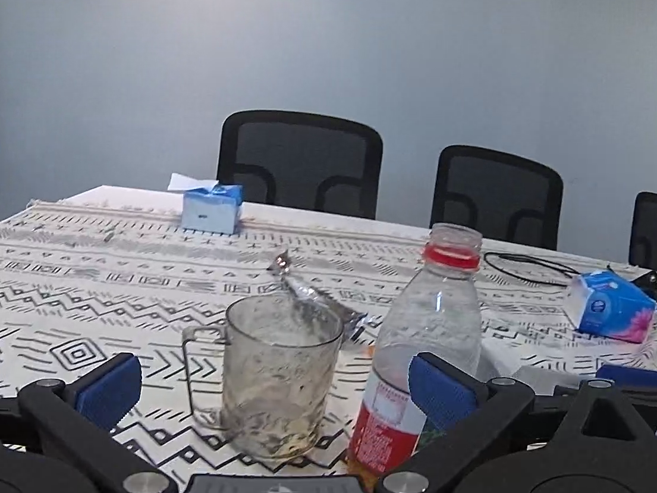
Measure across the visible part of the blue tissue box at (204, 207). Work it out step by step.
Real size ≈ 10.5 cm
Edge pixels: (182, 206), (239, 210)
Size in the image = √((239 − 182)² + (210 − 206)²) = 57 px
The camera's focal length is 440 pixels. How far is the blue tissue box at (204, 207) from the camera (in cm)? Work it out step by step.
Depth = focal length × real size ÷ size in the image = 440 × 10.5 ÷ 57 = 81.1 cm
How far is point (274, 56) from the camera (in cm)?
172.7
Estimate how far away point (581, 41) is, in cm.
153.9
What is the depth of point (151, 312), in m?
0.475
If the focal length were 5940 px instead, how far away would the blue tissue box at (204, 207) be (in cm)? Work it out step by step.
Depth = focal length × real size ÷ size in the image = 5940 × 10.5 ÷ 57 = 1094.2 cm
